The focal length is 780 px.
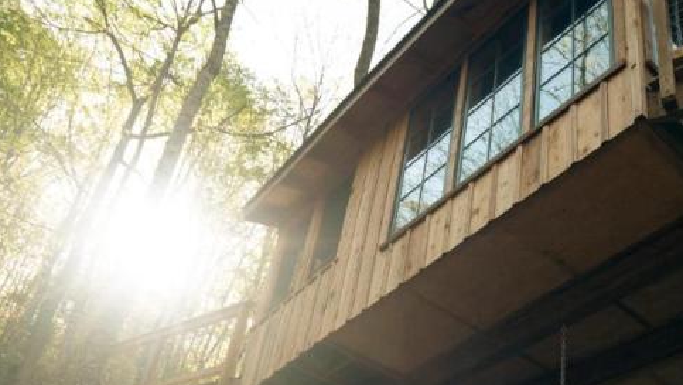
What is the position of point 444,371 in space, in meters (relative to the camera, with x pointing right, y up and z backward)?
(1.00, -1.70, -7.28)

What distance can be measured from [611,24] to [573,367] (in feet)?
10.0

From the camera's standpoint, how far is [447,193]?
650 cm

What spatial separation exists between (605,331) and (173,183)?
17.8 metres

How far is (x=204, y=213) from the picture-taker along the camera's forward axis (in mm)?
23769

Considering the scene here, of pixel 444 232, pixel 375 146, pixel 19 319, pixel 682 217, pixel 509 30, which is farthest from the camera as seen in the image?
pixel 19 319

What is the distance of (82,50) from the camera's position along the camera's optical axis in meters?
22.3

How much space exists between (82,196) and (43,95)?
107 inches

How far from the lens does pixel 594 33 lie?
19.9ft

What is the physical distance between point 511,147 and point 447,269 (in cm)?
109

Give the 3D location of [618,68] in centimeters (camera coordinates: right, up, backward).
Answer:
(189, 85, -510)

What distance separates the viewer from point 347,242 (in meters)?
8.28

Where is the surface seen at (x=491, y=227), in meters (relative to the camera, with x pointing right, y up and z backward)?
(1.11, -0.25, -5.56)

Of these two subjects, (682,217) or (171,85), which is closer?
(682,217)

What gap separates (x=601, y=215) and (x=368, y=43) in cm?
1000

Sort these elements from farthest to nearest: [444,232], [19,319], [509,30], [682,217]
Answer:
1. [19,319]
2. [509,30]
3. [444,232]
4. [682,217]

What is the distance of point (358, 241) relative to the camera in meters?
7.97

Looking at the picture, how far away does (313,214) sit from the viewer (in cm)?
1057

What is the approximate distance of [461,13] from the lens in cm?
790

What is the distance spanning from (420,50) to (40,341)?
13.8 m

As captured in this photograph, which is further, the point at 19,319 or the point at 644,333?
the point at 19,319

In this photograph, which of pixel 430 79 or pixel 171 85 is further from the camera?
pixel 171 85

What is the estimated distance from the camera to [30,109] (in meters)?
21.5
